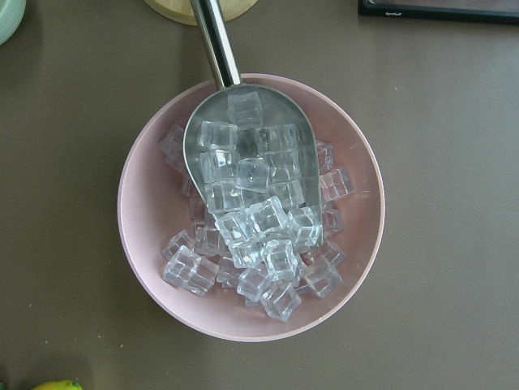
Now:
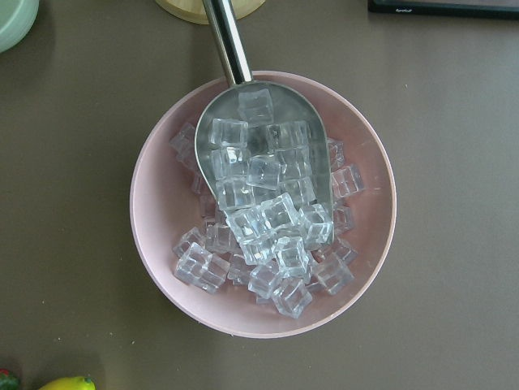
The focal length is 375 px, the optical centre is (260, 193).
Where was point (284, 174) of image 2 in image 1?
[273, 177]
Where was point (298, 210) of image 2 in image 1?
[287, 213]
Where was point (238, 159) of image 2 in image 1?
[227, 162]
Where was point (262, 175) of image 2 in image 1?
[251, 178]
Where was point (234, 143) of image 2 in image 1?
[223, 146]
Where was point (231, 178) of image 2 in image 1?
[220, 181]
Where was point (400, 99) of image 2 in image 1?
[389, 102]
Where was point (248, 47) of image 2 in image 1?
[238, 49]
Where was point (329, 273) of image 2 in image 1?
[318, 276]
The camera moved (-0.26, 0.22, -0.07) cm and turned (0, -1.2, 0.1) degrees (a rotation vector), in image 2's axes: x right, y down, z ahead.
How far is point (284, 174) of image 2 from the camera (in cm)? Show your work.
In image 1: (273, 177)
Lens distortion: small
Corrected for the turn = (273, 177) rotated by (0, 1.2, -0.1) degrees = (281, 177)
Parallax in x = 281 - 284 = -3 px, too small to triangulate
Depth by eye ≈ 29.1 cm
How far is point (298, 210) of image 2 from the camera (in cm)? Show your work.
In image 1: (287, 213)
Lens distortion: small
Corrected for the turn = (287, 213) rotated by (0, 1.2, -0.1) degrees = (295, 213)
Parallax in x = 295 - 298 = -3 px, too small to triangulate
Depth by eye ≈ 29.2 cm
